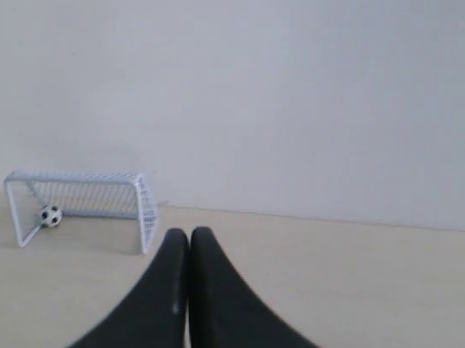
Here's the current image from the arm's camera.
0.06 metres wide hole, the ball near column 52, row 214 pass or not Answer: Yes
